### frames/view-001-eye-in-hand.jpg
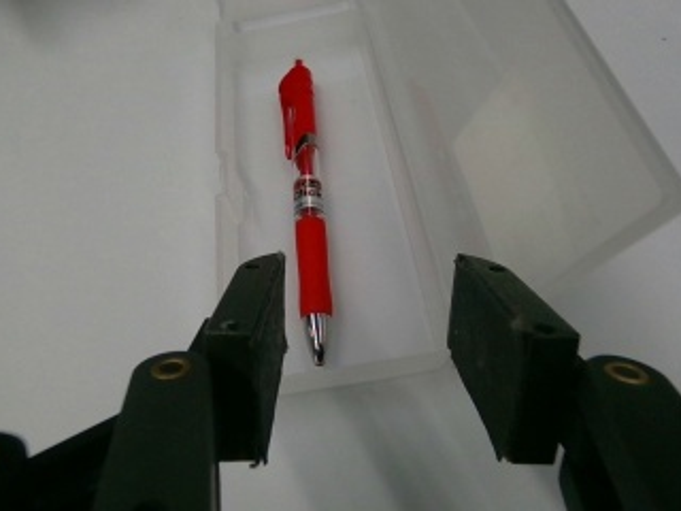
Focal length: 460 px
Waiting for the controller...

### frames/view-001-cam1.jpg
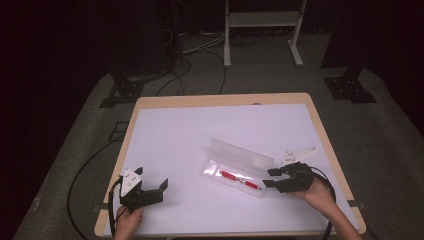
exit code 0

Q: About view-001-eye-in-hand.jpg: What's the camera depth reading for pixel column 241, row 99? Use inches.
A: approx. 8.9 inches
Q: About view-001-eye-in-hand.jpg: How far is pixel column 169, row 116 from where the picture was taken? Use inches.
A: approx. 8.9 inches
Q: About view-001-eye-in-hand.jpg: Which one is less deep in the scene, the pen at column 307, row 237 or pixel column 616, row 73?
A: the pen at column 307, row 237
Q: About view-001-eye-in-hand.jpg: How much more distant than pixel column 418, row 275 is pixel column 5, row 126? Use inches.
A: approx. 2.5 inches
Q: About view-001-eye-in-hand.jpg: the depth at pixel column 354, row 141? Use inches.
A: approx. 8.1 inches
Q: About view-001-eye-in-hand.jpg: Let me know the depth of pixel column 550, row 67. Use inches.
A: approx. 8.5 inches
